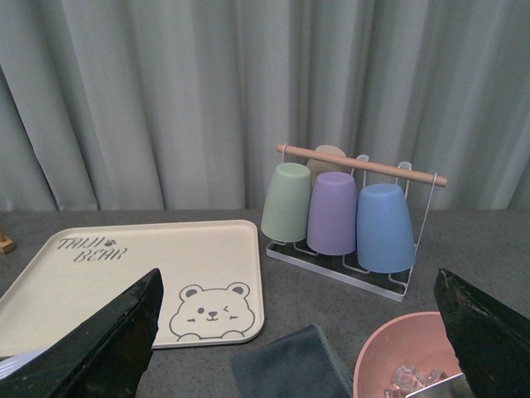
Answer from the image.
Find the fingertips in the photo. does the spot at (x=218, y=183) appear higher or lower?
In the photo, the spot at (x=218, y=183) appears higher than the fingertips.
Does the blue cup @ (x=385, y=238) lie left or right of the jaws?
The blue cup @ (x=385, y=238) is positioned to the gripper's right.
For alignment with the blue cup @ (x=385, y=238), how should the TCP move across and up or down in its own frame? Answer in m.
The sideways and vertical offset from the gripper's axis to the blue cup @ (x=385, y=238) is 0.145 m right and 0.180 m down.
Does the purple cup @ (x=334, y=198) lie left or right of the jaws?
The purple cup @ (x=334, y=198) is positioned to the gripper's right.
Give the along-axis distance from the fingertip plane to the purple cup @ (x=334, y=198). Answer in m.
Along the tool axis, the purple cup @ (x=334, y=198) sits beyond the tool tip by 0.312 m.
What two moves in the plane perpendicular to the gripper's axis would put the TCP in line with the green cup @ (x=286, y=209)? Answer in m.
The in-plane displacement from the gripper axis to the green cup @ (x=286, y=209) amounts to 0.021 m right and 0.179 m down.
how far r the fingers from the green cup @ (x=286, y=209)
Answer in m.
The green cup @ (x=286, y=209) lies roughly 0.382 m from the fingertips.
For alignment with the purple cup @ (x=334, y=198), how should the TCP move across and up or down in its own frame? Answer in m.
The sideways and vertical offset from the gripper's axis to the purple cup @ (x=334, y=198) is 0.083 m right and 0.148 m down.
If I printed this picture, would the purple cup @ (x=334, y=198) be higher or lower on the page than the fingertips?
In the picture, the purple cup @ (x=334, y=198) appears higher than the fingertips.
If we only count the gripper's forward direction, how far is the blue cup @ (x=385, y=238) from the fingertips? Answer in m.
Moving straight along its axis, the tool tip reaches the level of the blue cup @ (x=385, y=238) after 0.267 m.
